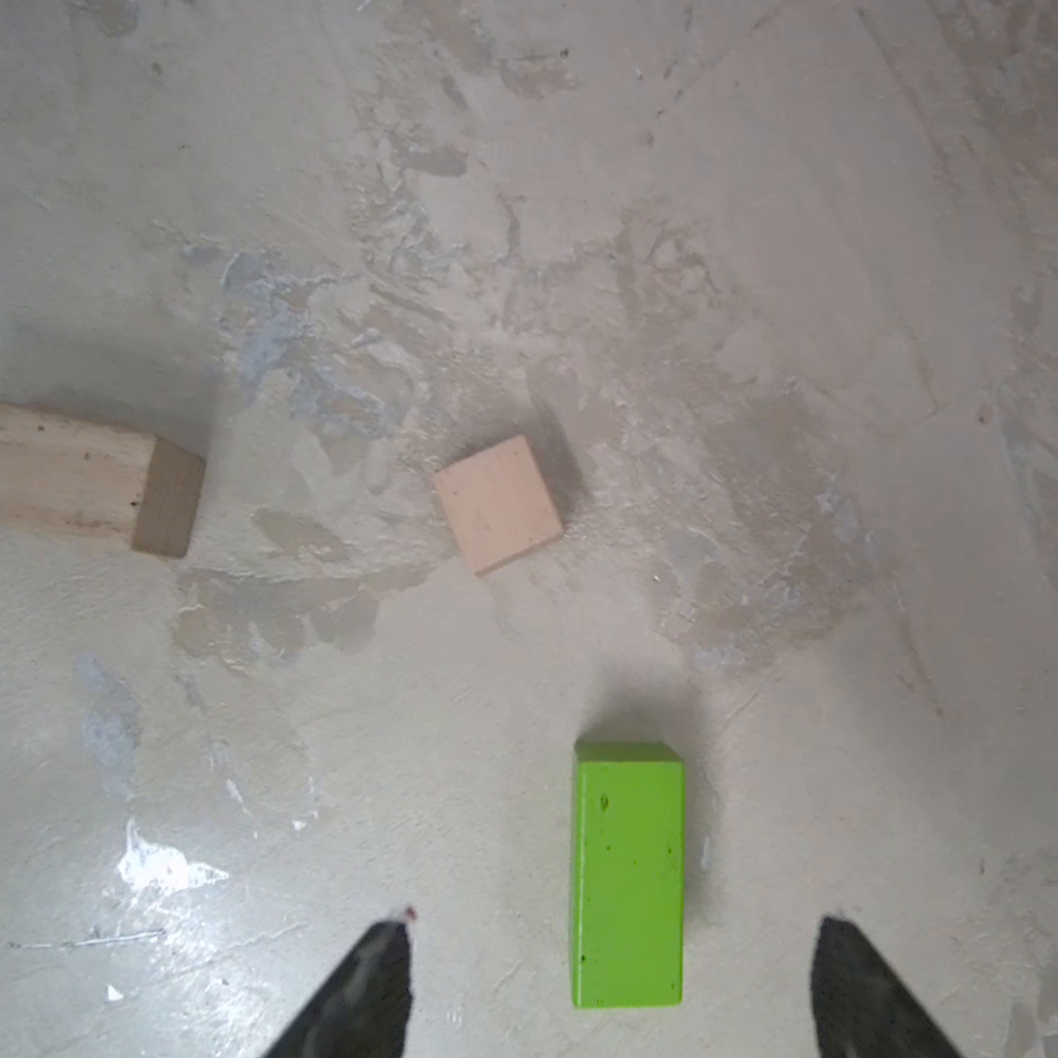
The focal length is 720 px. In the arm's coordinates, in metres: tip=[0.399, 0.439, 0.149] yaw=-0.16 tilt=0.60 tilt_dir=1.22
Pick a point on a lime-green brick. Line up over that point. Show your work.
Lime-green brick: pixel (628, 876)
Spot straight below the gripper: (554, 793)
Gap right in the image ~ 0.019 m
Gap up in the image ~ -0.016 m
Image right, in the arm's axes = (cos(yaw), sin(yaw)) = (cos(-0.16), sin(-0.16)) = (0.987, -0.159)
Image up, in the arm's axes = (-sin(yaw), cos(yaw)) = (0.159, 0.987)
Move = gap right * image right + gap up * image up = 0.019 * (0.987, -0.159) + (-0.016) * (0.159, 0.987) = (0.016, -0.019) m
New position = tip + move = (0.399, 0.439) + (0.016, -0.019) = (0.415, 0.420) m
Distance to move = sqrt(0.016**2 + (-0.019)**2) = 0.025 m
Lined up before moving (within 0.02 m)? 0.025 >= 0.02, so no
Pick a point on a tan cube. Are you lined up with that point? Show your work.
Tan cube: pixel (499, 504)
Spot straight below the gripper: (554, 793)
Gap right in the image ~ -0.017 m
Gap up in the image ~ 0.079 m
Image right, in the arm's axes = (cos(yaw), sin(yaw)) = (cos(-0.16), sin(-0.16)) = (0.987, -0.159)
Image up, in the arm's axes = (-sin(yaw), cos(yaw)) = (0.159, 0.987)
Move = gap right * image right + gap up * image up = -0.017 * (0.987, -0.159) + 0.079 * (0.159, 0.987) = (-0.004, 0.081) m
New position = tip + move = (0.399, 0.439) + (-0.004, 0.081) = (0.395, 0.520) m
Distance to move = sqrt((-0.004)**2 + 0.081**2) = 0.081 m
Lined up (within 0.02 m)? 0.081 >= 0.02, so no
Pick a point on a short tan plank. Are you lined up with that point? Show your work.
Short tan plank: pixel (44, 469)
Spot straight below the gripper: (554, 793)
Gap right in the image ~ -0.131 m
Gap up in the image ~ 0.083 m
Image right, in the arm's axes = (cos(yaw), sin(yaw)) = (cos(-0.16), sin(-0.16)) = (0.987, -0.159)
Image up, in the arm's axes = (-sin(yaw), cos(yaw)) = (0.159, 0.987)
Move = gap right * image right + gap up * image up = -0.131 * (0.987, -0.159) + 0.083 * (0.159, 0.987) = (-0.116, 0.103) m
New position = tip + move = (0.399, 0.439) + (-0.116, 0.103) = (0.283, 0.542) m
Distance to move = sqrt((-0.116)**2 + 0.103**2) = 0.155 m
Lined up (within 0.02 m)? 0.155 >= 0.02, so no
